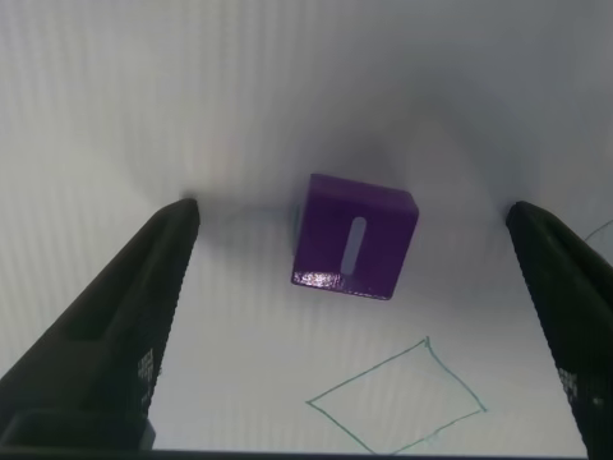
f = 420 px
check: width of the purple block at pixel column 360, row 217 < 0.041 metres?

Yes.

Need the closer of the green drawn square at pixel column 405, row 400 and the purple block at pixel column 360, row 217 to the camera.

purple block

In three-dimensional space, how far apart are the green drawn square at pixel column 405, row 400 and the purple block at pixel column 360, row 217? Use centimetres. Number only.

9

